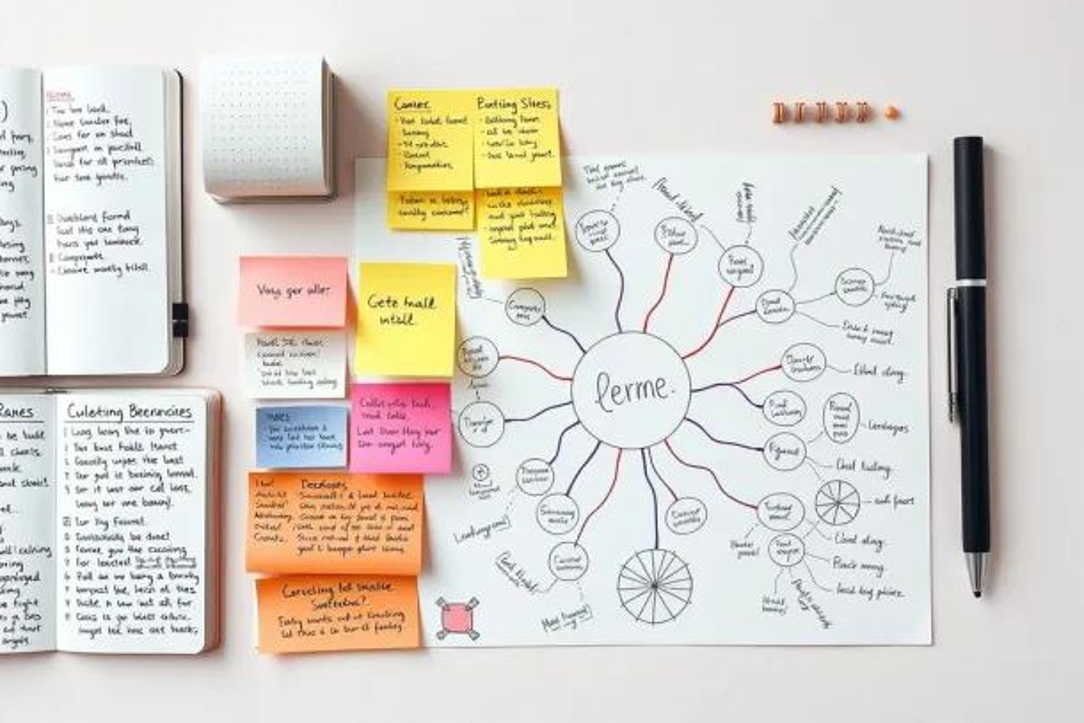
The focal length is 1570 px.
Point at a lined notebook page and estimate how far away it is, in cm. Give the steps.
Pixel: (105, 221)
Edges: (102, 68), (105, 373)
Size in the image = sqrt((105 - 102)^2 + (373 - 68)^2) = 305 px
Physical size: about 12.5 cm
Depth = focal length * physical size / size in the image = 1570 * 12.5 / 305 = 64.3 cm
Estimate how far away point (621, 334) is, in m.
0.647
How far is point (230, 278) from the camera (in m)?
0.651
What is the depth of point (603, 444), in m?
0.647
